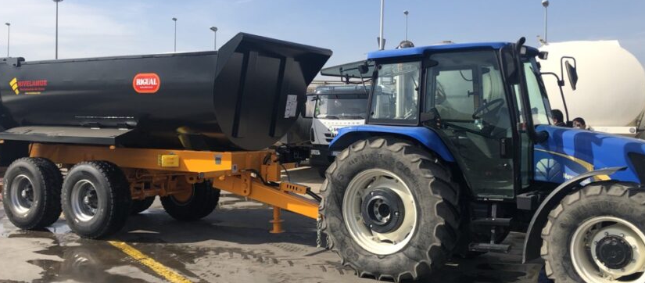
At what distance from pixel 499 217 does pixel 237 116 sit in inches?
134

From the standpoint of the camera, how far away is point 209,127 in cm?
705

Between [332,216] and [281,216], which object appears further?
[281,216]

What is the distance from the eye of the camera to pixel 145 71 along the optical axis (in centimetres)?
726

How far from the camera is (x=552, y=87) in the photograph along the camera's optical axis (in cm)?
1081

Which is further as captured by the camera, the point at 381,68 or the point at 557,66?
the point at 557,66

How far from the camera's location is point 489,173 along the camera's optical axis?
5389mm

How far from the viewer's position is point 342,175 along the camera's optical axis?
19.0 feet

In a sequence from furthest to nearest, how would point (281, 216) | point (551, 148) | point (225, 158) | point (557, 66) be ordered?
point (557, 66), point (281, 216), point (225, 158), point (551, 148)

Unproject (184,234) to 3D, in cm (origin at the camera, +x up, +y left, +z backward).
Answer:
(-131, 195, -803)

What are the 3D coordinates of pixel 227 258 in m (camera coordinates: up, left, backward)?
(-1.37, 1.12, -6.65)

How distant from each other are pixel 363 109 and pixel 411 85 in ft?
24.3

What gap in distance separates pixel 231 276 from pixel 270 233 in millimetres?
2220

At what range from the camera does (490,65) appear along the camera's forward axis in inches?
211

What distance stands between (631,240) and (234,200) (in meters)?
7.99

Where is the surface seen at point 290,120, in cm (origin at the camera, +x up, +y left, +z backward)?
(30, 46, -814)

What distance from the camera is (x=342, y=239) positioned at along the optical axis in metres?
5.77

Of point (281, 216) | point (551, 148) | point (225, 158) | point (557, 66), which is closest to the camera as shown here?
point (551, 148)

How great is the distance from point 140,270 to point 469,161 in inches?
143

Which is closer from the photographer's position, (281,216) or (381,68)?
(381,68)

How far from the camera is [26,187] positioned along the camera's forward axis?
27.4 ft

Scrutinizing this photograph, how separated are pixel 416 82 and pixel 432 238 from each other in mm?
1531

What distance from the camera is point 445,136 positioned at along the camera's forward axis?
5.52 m
